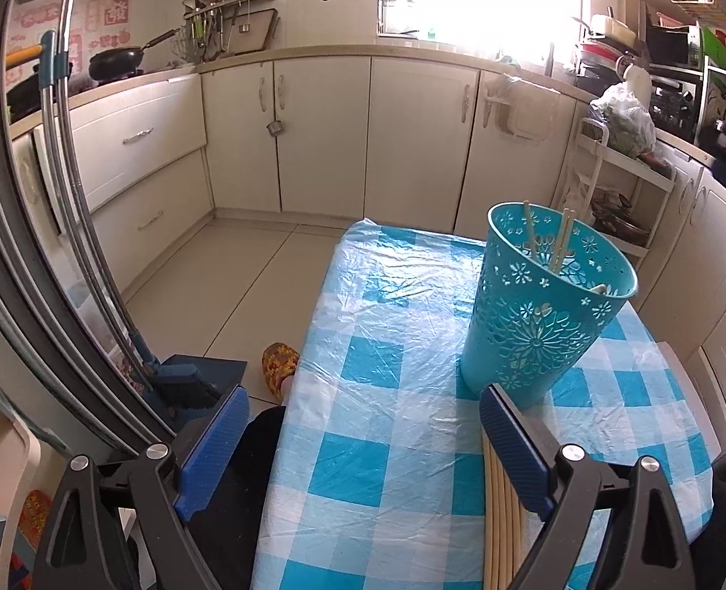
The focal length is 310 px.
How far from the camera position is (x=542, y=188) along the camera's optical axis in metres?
0.98

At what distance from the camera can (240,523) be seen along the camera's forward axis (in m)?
0.19

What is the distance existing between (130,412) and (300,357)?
0.24 metres

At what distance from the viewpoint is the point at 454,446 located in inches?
9.18

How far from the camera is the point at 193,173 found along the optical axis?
113.0cm

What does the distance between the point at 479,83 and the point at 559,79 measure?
0.75m

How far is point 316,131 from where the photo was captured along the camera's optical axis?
3.432ft

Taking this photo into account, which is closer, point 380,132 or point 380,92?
point 380,92

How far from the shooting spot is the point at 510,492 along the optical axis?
19.4 cm

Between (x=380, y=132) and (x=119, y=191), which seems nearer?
(x=119, y=191)

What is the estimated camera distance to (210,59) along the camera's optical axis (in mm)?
1133

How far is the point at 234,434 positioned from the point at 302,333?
809 millimetres

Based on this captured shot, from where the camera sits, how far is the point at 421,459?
0.22 metres

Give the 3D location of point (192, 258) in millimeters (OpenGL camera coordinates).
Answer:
(-710, 156, -1155)

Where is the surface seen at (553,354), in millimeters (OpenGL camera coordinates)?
(140, -43, -195)

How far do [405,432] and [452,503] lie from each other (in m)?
0.07

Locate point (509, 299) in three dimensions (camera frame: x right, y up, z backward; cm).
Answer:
(10.2, -0.3, -20.0)

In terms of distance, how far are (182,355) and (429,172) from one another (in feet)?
3.40

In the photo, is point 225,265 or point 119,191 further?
point 225,265

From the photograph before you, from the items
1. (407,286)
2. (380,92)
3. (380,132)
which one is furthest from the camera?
(380,132)

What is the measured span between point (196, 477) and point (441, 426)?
0.23 meters

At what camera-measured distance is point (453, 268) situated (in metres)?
0.42

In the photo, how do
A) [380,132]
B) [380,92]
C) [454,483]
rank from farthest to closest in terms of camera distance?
[380,132], [380,92], [454,483]
